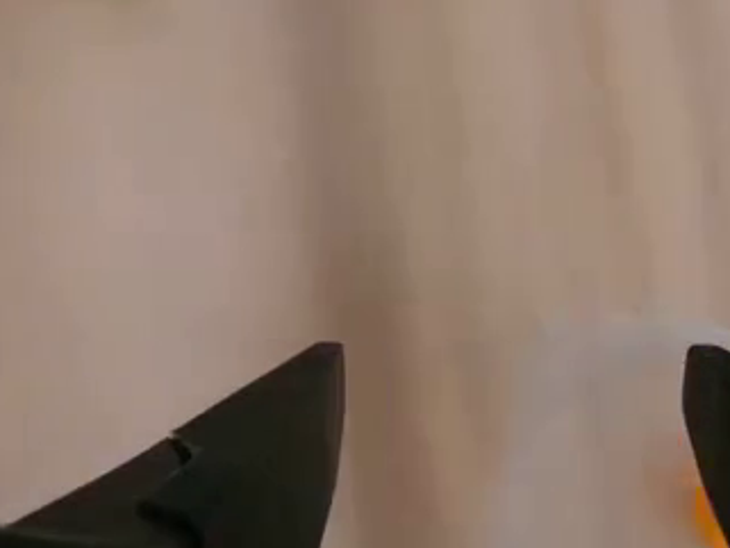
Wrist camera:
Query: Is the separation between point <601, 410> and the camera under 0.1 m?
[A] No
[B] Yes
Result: A
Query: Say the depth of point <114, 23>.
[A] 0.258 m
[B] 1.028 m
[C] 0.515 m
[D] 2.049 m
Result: A
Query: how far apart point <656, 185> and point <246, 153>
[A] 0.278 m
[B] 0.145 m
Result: B
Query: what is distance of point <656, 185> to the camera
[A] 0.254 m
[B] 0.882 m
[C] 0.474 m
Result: A
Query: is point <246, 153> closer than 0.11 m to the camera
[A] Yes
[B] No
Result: B
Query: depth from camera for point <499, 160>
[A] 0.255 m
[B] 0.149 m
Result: A
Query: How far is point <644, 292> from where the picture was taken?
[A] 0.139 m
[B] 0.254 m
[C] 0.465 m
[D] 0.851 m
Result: B
